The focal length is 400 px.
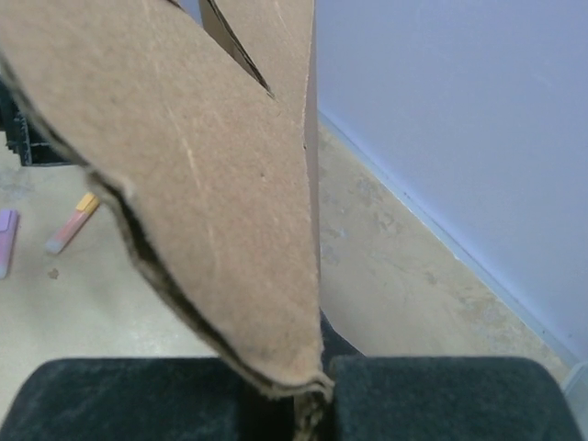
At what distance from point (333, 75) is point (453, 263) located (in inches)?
17.03

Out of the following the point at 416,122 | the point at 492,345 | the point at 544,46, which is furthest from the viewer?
the point at 416,122

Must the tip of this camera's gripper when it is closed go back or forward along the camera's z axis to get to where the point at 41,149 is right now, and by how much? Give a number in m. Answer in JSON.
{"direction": "forward", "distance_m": 0.278}

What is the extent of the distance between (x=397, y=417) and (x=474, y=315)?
63.3cm

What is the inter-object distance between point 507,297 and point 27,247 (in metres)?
0.733

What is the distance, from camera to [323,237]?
0.653 meters

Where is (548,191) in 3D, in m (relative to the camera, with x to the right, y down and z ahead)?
(0.346, -0.039, 0.526)

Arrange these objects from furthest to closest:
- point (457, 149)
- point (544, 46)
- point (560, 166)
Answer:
point (457, 149)
point (560, 166)
point (544, 46)

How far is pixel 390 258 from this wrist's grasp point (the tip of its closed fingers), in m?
0.517

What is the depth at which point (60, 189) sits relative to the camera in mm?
658

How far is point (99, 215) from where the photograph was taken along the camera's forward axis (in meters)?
0.634

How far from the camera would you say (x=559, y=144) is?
49.3cm

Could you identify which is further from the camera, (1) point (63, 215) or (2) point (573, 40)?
(1) point (63, 215)

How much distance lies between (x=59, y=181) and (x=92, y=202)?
0.283 feet

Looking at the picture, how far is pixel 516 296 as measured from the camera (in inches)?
24.42

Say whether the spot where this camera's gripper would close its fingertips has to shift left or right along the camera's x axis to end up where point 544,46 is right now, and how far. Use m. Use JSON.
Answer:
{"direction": "right", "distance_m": 0.299}

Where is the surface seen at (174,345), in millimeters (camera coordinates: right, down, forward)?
(-156, 163, 520)

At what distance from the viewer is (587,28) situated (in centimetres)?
42.7

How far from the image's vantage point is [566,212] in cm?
51.6

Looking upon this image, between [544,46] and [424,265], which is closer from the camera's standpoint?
[544,46]

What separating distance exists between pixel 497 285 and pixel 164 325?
512 mm

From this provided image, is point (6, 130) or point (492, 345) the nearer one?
point (6, 130)

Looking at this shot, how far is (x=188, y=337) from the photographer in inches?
20.77

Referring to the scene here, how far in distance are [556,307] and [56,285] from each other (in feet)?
2.368

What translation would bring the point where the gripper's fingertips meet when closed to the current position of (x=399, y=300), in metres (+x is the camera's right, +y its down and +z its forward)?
(0.156, 0.093, 0.446)

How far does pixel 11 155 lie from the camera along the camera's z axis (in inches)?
27.26

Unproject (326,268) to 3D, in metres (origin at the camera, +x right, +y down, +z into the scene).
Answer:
(0.051, 0.075, 0.618)
